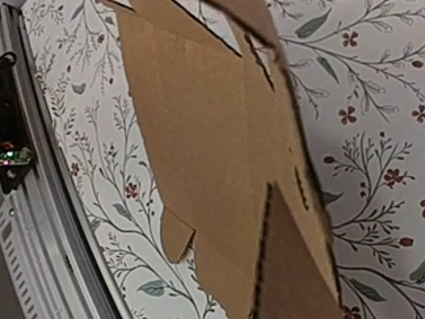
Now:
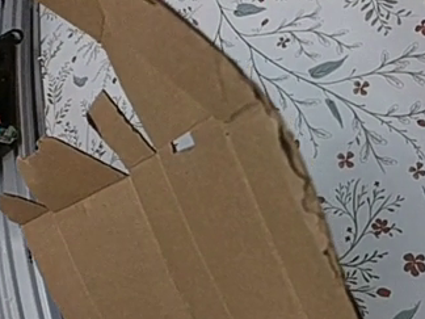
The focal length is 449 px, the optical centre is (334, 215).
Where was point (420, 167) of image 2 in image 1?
[422, 110]
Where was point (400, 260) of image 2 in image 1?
[418, 207]
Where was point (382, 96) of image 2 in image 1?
[373, 44]
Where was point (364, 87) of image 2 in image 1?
[353, 38]
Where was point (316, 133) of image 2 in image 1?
[314, 93]
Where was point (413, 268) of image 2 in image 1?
out of view
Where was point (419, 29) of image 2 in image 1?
out of view
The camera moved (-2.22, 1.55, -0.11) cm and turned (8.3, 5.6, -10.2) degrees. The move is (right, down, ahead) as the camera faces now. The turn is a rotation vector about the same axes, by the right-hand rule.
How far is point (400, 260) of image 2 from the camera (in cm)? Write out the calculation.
Match in image 1: (418, 207)
Lens distortion: small
Without the rotation = (418, 207) rotated by (-8.3, -5.6, 10.2) degrees = (368, 283)
Shift in x = 368 − 400 = -32 px
Pixels from centre = 368 − 334 = 34 px
Depth = (focal length × move right − pixels from centre × move ahead) ÷ shift = (449 × (-2.22) − 34 × (-0.11)) ÷ (-32) = (-996.78 − (-3.74)) ÷ (-32) = -993.04 ÷ (-32) = 31.0 cm
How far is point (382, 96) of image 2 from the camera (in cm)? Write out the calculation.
Match in image 1: (373, 44)
Lens distortion: too large to triangulate
Depth ≈ 34.3 cm
